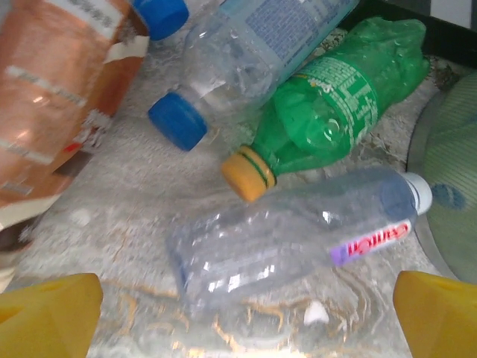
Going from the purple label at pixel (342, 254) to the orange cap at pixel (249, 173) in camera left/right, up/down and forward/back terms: 6 cm left, 5 cm up and 1 cm back.
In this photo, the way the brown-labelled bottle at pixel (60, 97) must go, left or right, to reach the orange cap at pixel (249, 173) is right.
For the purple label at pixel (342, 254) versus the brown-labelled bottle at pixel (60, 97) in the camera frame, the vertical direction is down.
